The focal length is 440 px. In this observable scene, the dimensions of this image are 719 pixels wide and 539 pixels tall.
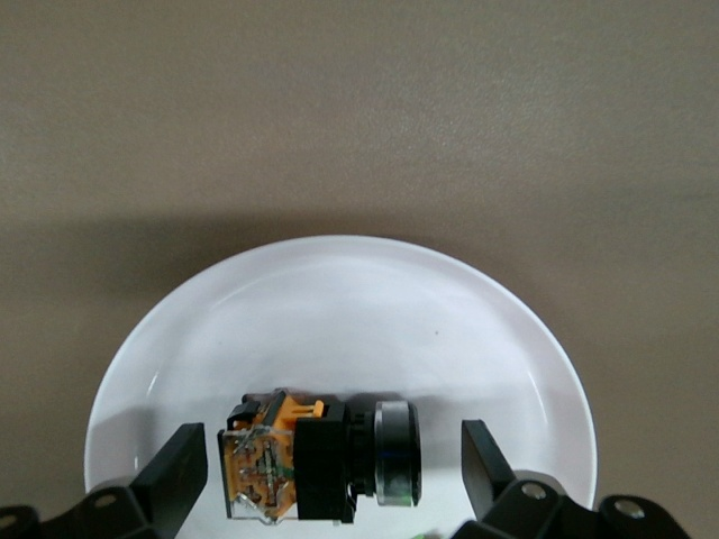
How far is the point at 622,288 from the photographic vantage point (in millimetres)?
166

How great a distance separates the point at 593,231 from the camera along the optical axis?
162 mm

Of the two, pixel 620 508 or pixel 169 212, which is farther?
pixel 169 212

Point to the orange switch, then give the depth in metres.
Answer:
[320,458], 0.140 metres

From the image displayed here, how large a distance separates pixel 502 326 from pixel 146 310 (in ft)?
0.44

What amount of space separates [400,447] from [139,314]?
0.11m

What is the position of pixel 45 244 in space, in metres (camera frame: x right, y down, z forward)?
(-0.117, -0.010, 0.159)

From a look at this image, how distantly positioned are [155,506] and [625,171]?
0.609 ft

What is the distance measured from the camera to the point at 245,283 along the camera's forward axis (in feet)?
0.51

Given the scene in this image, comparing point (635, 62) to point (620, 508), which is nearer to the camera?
point (620, 508)

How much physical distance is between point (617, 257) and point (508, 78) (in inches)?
3.08

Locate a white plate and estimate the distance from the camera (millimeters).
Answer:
(337, 336), 164 millimeters

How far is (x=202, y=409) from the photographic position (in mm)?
169

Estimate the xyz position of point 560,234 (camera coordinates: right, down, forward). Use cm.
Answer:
(7.4, -1.4, 16.2)

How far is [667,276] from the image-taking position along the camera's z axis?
0.17m

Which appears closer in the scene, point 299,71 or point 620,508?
point 620,508

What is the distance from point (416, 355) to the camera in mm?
166

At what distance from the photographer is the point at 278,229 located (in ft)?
0.53

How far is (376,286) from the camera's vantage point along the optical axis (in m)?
0.16
